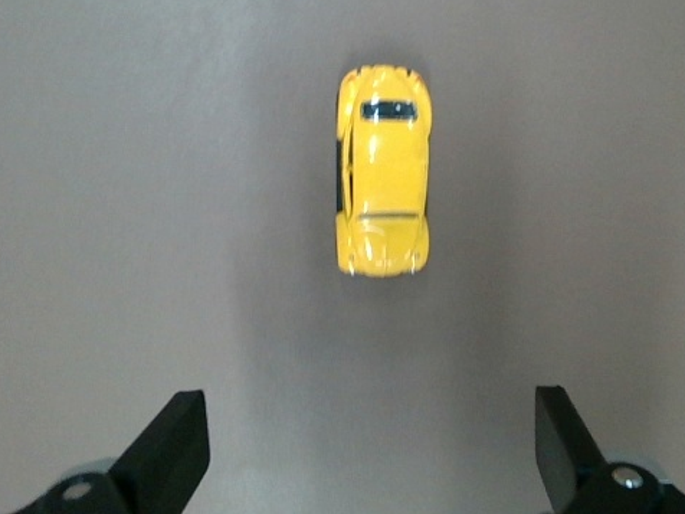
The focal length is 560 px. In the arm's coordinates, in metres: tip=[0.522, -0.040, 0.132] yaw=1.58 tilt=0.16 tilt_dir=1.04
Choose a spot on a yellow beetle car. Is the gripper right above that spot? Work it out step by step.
Yellow beetle car: pixel (383, 101)
Going straight down, the gripper lands at: (353, 266)
Gap right in the image ≈ 0.016 m
Gap up in the image ≈ 0.082 m
Image right, in the arm's axes = (cos(yaw), sin(yaw)) = (cos(1.58), sin(1.58)) = (-0.009, 1.000)
Image up, in the arm's axes = (-sin(yaw), cos(yaw)) = (-1.000, -0.009)
Move = gap right × image right + gap up × image up = 0.016 × (-0.009, 1.000) + 0.082 × (-1.000, -0.009) = (-0.082, 0.015) m
Target = tip + move = (0.522, -0.040) + (-0.082, 0.015) = (0.440, -0.025) m
Distance to move = √((-0.082)² + 0.015²) = 0.083 m
Lined up (within 0.02 m)? 0.083 ≥ 0.02, so no
